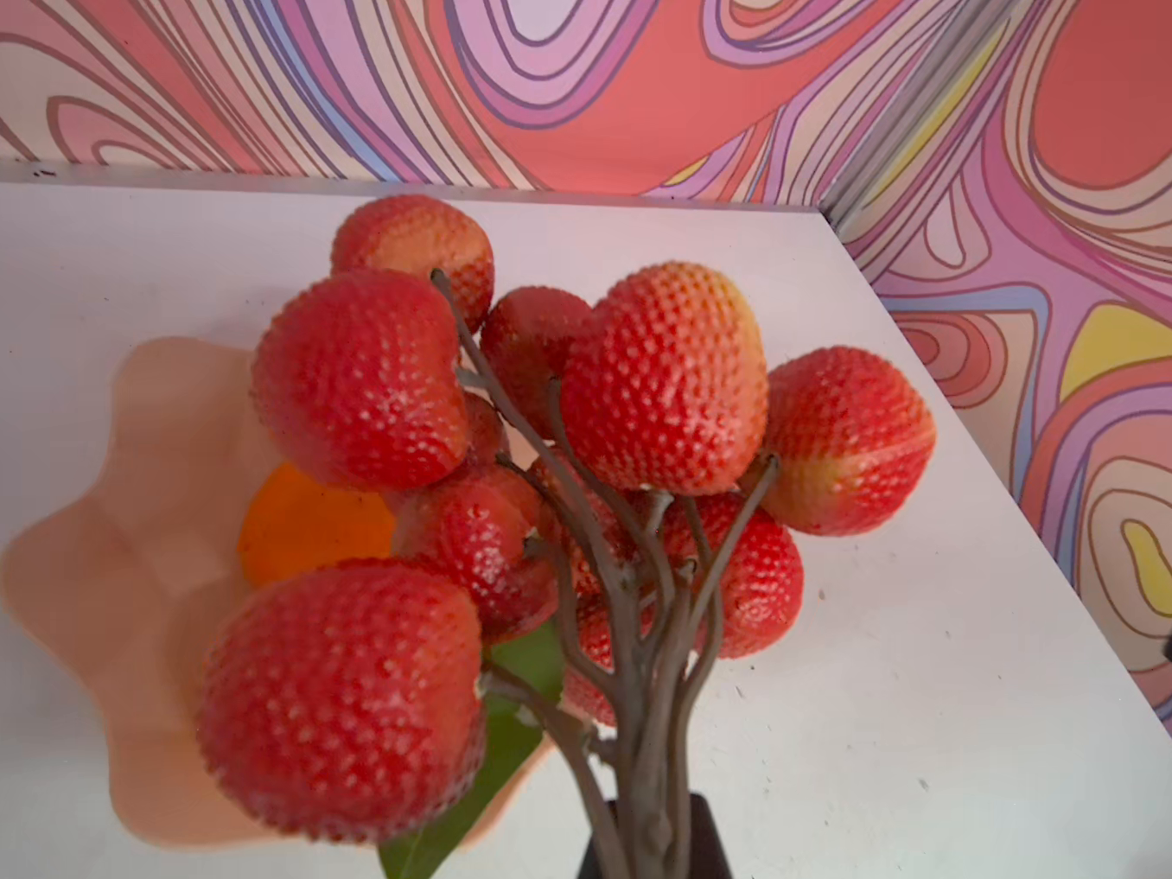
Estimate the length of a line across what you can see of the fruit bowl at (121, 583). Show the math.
Actual span ≈ 18.1 cm
Edge pixels: (138, 346), (138, 837)
Span in the image = 837 − 346 = 491 px
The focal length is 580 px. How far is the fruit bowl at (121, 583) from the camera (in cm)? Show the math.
Distance from the camera = focal length × actual span ÷ span in the image = 580 × 18.1 ÷ 491 = 21.4 cm
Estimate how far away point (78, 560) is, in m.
0.22
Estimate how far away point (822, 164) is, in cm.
70.7
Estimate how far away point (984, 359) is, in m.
0.67
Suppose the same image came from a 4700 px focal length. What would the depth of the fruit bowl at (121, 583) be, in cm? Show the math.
Distance from the camera = focal length × actual span ÷ span in the image = 4700 × 18.1 ÷ 491 = 173.3 cm
